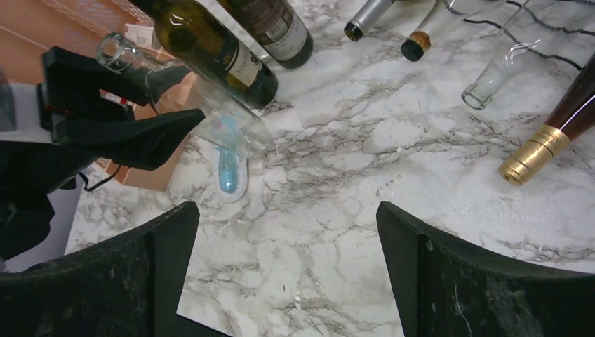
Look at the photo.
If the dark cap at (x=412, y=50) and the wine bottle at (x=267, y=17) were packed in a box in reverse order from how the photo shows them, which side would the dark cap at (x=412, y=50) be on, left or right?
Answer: Left.
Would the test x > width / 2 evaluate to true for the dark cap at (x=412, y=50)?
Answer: Yes.
